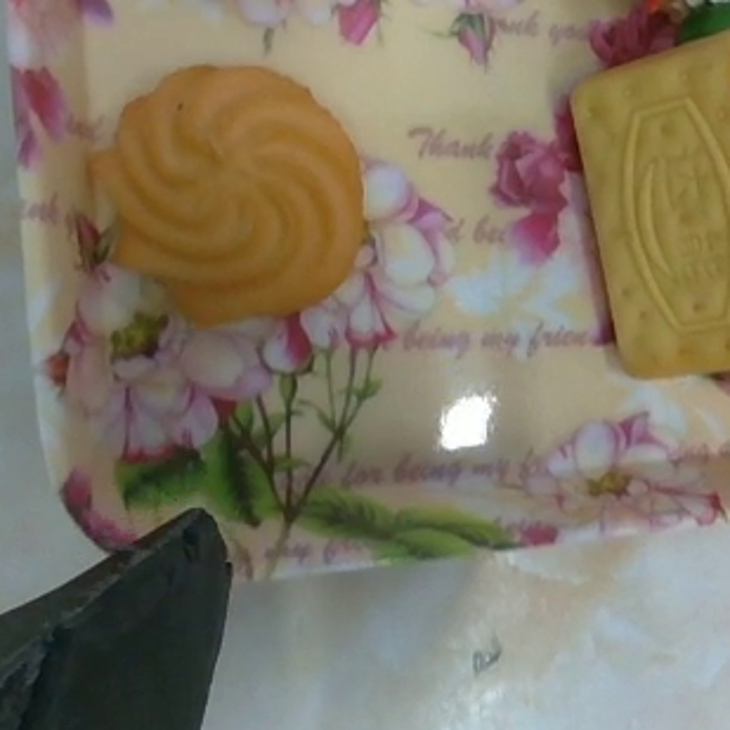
To slide the swirl cookie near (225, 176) away from the centre of the photo, which side of it should I push, right or left? right
Which side of centre, right or left, is the only one the swirl cookie is present in? left
Want the rectangular biscuit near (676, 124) farther from the image centre? Push it from which side, left or right? left
